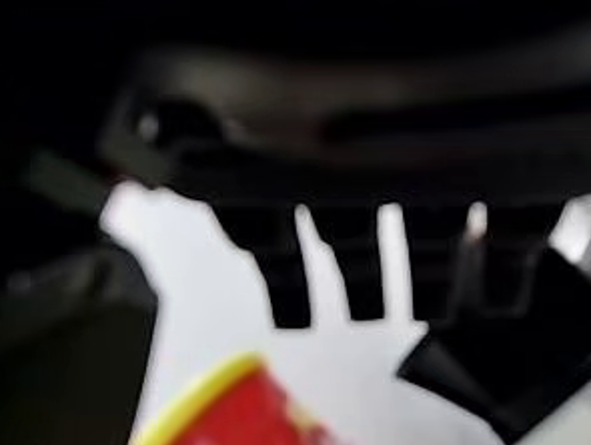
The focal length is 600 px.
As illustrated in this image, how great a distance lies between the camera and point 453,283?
0.414 ft

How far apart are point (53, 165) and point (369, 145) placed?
1.35 inches

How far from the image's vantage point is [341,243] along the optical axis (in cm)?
12.5

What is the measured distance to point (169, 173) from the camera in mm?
74

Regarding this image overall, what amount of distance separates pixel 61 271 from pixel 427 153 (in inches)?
1.51

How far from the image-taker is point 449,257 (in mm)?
117

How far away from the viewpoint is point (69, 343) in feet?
0.218

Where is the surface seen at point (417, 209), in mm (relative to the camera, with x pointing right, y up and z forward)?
(20, 2, 103)

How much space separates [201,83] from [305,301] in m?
0.103

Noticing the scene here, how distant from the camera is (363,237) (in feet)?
0.400

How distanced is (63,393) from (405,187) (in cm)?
4.4

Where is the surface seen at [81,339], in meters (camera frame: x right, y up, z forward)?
(-0.023, -0.013, 0.068)

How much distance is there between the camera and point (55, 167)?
74 millimetres

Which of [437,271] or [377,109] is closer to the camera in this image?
[377,109]

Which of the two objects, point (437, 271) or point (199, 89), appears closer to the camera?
point (199, 89)

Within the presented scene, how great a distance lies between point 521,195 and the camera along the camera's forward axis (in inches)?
2.83

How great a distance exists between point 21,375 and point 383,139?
0.042m

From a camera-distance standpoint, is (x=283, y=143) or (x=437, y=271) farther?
(x=437, y=271)

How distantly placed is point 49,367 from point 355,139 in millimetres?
39

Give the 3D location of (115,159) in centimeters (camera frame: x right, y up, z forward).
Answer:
(-1.9, 0.6, 7.2)

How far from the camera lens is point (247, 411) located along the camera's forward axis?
0.185 metres
